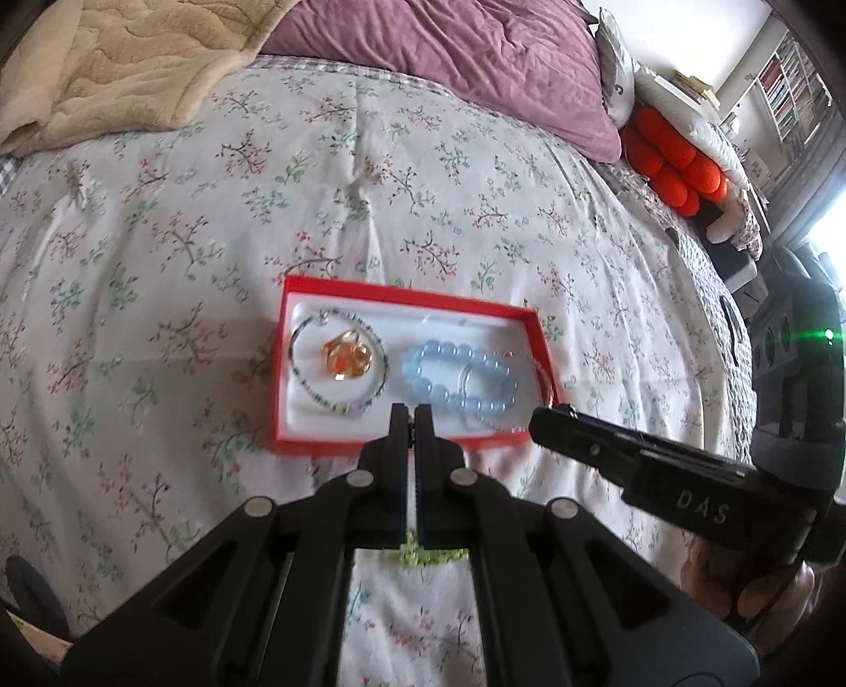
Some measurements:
Query: I need the width of the small gold charm. Report lengths in millimeters.
Result: It's about 26 millimeters across.
Query: Which has the larger depth value, the red jewelry box or the flowery bedsheet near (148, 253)?
Result: The flowery bedsheet is deeper.
